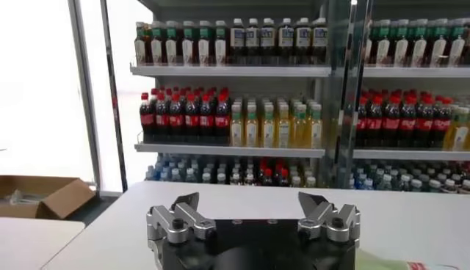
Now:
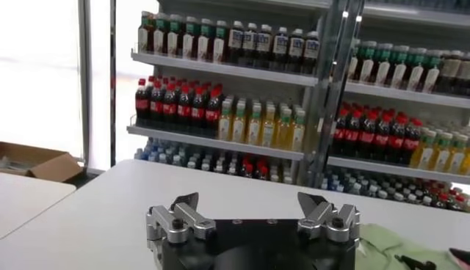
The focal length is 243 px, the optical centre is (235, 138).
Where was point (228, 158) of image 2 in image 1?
[243, 164]
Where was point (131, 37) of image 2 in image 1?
[127, 52]
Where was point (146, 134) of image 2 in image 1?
[155, 150]
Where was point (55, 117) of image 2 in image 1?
[62, 143]
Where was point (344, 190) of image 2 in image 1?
[373, 183]
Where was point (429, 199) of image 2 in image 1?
[469, 183]
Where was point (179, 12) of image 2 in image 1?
[175, 18]
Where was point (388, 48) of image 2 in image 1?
[403, 24]
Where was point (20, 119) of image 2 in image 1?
[28, 150]
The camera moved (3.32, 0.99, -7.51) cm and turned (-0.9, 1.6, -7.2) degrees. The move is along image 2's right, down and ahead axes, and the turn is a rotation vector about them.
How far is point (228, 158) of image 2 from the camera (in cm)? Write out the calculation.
Same point in image 1: (243, 164)
Lens distortion: small
Without the rotation = (243, 164) rotated by (0.9, -1.6, 7.2) degrees = (233, 161)
Shift in x = 233 - 228 = 5 px, too small to triangulate
Estimated depth ≈ 140.1 cm
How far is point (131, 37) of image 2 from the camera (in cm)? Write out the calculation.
Same point in image 1: (127, 52)
Lens distortion: small
Without the rotation = (127, 52) rotated by (0.9, -1.6, 7.2) degrees = (130, 33)
Shift in y = 33 - 37 = -4 px, too small to triangulate
Estimated depth ≈ 163.1 cm
